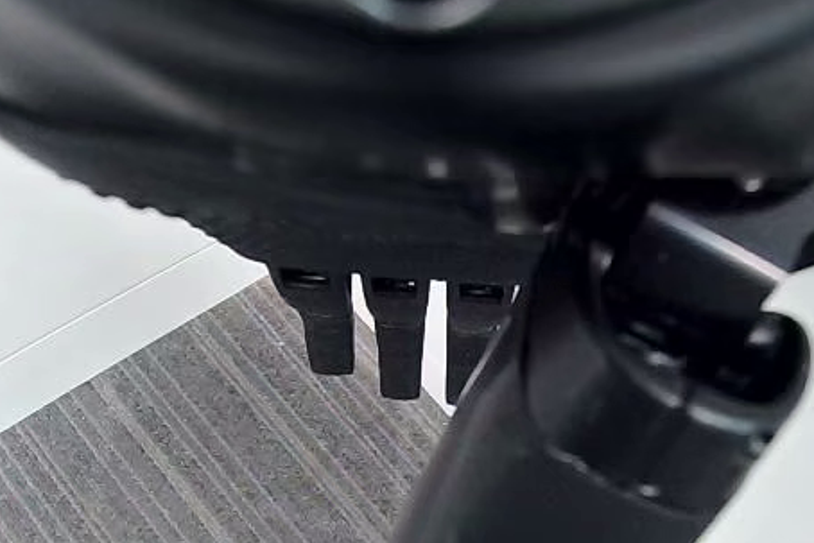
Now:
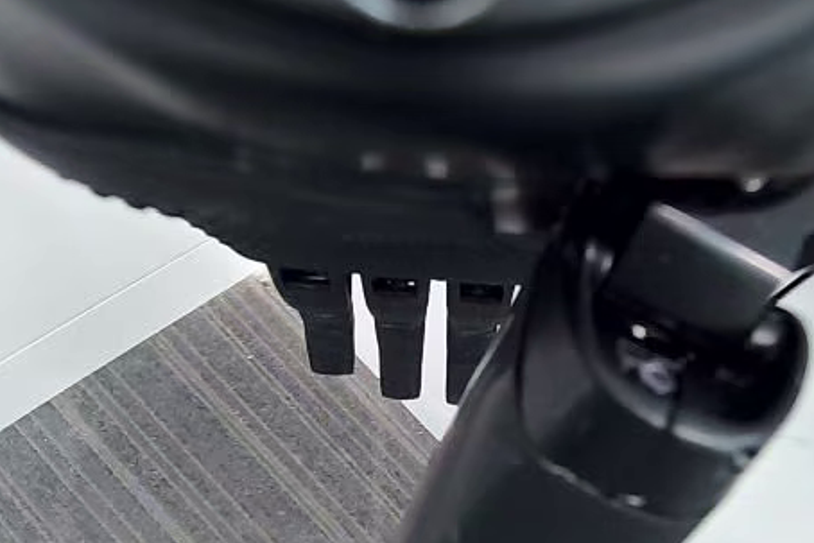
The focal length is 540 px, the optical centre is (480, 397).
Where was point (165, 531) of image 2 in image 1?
[192, 510]
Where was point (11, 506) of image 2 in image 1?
[48, 480]
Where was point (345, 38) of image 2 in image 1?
on the gripper
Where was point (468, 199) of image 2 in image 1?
on the gripper
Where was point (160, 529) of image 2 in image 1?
[187, 508]
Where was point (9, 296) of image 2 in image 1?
[51, 274]
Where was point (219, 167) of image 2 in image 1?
on the gripper
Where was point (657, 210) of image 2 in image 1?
on the gripper
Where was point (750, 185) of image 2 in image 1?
on the gripper
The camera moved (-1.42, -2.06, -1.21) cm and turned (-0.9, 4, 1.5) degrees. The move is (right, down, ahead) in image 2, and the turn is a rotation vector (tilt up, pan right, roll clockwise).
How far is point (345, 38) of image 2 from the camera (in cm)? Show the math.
In image 1: it moves with the camera, so can't triangulate
Depth by eye ≈ 4.7 cm
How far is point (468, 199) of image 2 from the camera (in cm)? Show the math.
In image 1: it moves with the camera, so can't triangulate
Depth by eye ≈ 5.9 cm
